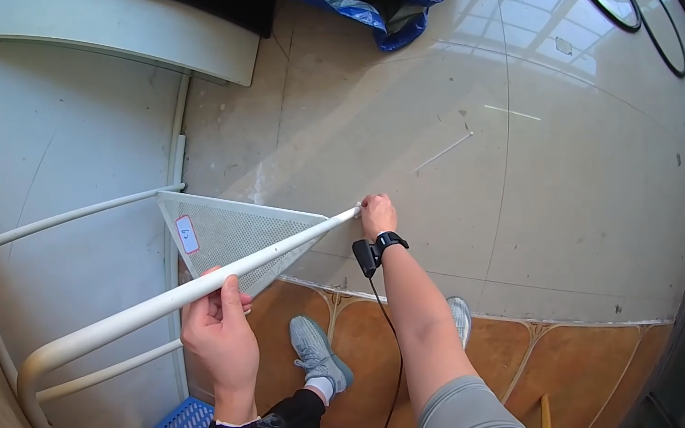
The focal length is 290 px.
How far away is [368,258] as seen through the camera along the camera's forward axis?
523 millimetres

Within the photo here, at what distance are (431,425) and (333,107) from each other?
687 mm

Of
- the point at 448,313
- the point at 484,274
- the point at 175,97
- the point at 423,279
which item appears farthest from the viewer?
the point at 175,97

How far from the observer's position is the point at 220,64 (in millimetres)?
621

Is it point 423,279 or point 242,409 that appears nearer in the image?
point 242,409

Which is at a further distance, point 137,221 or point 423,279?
point 137,221

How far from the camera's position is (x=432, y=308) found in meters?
0.364

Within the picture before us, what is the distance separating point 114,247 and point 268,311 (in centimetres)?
53.7

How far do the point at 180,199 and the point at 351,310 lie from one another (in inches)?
21.03

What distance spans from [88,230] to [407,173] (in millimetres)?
925

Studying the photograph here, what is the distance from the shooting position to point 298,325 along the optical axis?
72.1cm

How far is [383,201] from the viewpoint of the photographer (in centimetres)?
60.7

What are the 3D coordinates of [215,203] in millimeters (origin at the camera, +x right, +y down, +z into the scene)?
(-298, -24, 620)

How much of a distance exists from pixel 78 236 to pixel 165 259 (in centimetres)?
32.4

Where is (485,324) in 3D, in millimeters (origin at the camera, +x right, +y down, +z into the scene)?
(392, 292, 656)

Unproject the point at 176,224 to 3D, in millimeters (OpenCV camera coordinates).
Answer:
(-433, 26, 654)

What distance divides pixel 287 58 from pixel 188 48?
0.282 metres

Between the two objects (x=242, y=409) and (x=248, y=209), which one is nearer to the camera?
(x=242, y=409)

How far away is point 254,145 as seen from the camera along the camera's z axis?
2.464 ft

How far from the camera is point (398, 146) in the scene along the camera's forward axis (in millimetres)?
673

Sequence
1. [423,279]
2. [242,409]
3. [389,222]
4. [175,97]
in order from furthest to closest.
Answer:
[175,97], [389,222], [423,279], [242,409]

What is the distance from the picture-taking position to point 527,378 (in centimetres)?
61.4

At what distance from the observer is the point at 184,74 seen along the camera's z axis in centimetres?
75.1
